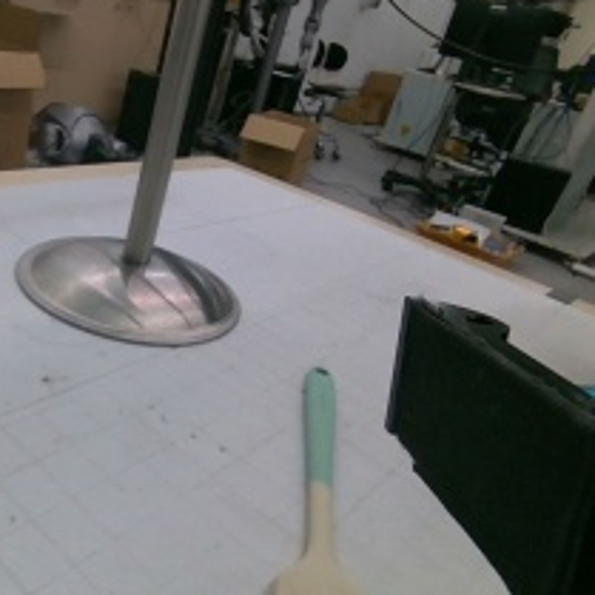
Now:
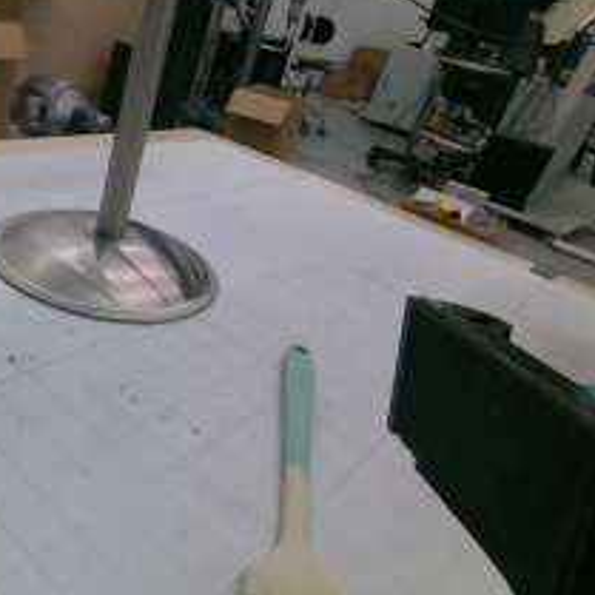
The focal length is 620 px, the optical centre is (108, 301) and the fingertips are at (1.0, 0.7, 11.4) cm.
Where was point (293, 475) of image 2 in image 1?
[318, 491]
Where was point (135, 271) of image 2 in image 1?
[160, 296]
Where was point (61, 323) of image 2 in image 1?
[91, 345]
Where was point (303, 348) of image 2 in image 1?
[324, 371]
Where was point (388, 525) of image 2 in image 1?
[411, 539]
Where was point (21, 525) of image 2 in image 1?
[62, 534]
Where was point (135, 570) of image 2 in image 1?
[170, 578]
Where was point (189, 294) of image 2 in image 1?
[212, 318]
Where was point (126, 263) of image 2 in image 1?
[151, 288]
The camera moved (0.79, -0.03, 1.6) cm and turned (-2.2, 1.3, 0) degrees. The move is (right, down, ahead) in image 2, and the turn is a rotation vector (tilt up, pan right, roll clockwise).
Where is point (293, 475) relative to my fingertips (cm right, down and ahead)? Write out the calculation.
Same point in image 1: (318, 491)
Lens distortion: small
Corrected for the turn = (318, 491) rotated by (2.2, -1.3, 0) degrees = (300, 464)
Disparity in y = 464 − 475 = -11 px
Pixels from centre = 464 − 301 = 163 px
Depth = (focal length × move down − pixels from centre × move ahead) ÷ disparity = (620 × (-0.03) − 163 × 1.6) ÷ (-11) = (-18.6 − 260.8) ÷ (-11) = -279.4 ÷ (-11) = 25.4 cm
Right of the camera = (x − centre x) × depth ÷ focal length = (293 − 108) × 25.4 ÷ 620 = 7.6 cm
Down from the camera = (y − centre y) × depth ÷ focal length = (475 − 301) × 25.4 ÷ 620 = 7.1 cm
From the fingertips = (right, down, depth) − fingertips = (7.6, 7.1, 25.4) − (1.0, 0.7, 11.4) = (6.6, 6.4, 14.0) cm
If I closed now, would that point be between the fingertips? no
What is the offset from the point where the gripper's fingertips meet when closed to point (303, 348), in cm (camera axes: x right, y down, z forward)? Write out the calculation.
Same point in image 1: (324, 371)
Lens distortion: small
Corrected for the turn = (324, 371) rotated by (2.2, -1.3, 0) degrees = (308, 347)
Disparity in x = 308 − 303 = 5 px, too small to triangulate
Depth ≈ 33.9 cm
Right of the camera = (x − centre x) × depth ÷ focal length = (303 − 108) × 33.9 ÷ 620 = 10.7 cm
Down from the camera = (y − centre y) × depth ÷ focal length = (348 − 301) × 33.9 ÷ 620 = 2.6 cm
From the fingertips = (right, down, depth) − fingertips = (10.7, 2.6, 33.9) − (1.0, 0.7, 11.4) = (9.7, 1.9, 22.5) cm
If I closed now, would that point be between the fingertips? no
